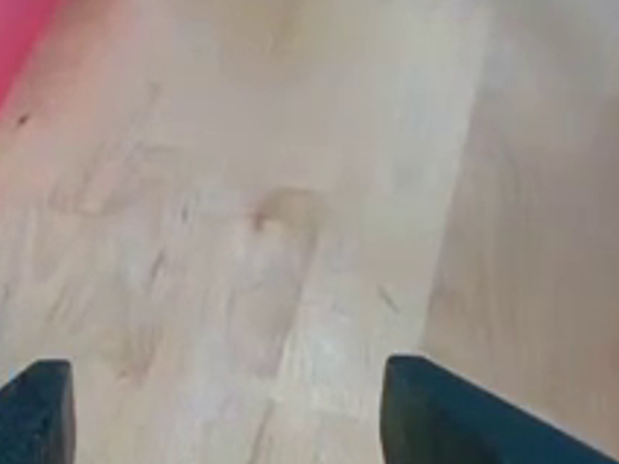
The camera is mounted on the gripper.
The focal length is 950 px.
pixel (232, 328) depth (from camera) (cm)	36.2
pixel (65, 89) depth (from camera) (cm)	44.4
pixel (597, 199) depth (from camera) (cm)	39.4
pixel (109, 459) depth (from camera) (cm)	33.0
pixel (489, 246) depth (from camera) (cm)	38.2
